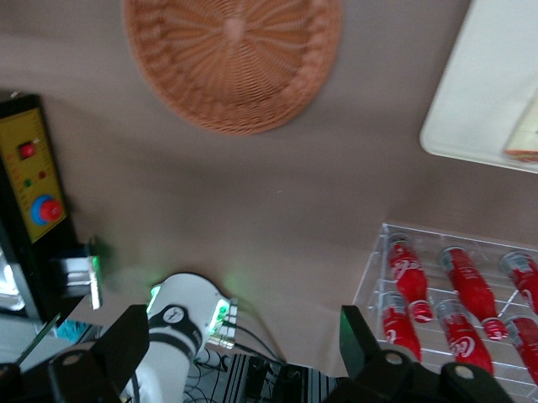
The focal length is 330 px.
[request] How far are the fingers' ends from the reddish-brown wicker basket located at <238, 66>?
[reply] 43.0 cm.
